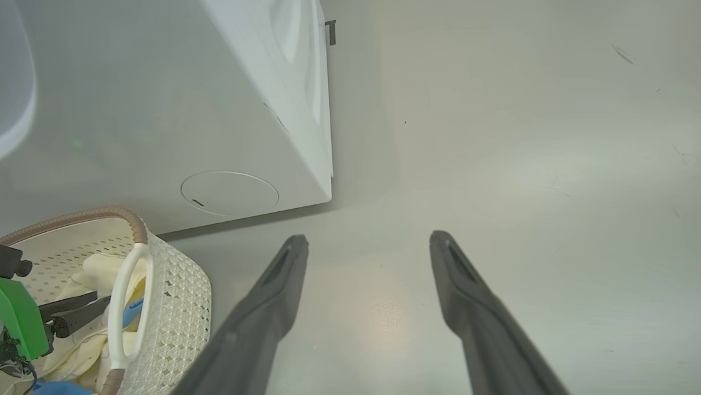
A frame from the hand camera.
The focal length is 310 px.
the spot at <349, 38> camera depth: 584 mm.
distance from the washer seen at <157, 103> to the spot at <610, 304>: 442 mm.
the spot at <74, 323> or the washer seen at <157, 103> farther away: The spot at <74, 323>.
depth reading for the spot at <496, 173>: 385 mm.
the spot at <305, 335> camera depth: 351 mm.
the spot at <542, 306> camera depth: 304 mm.
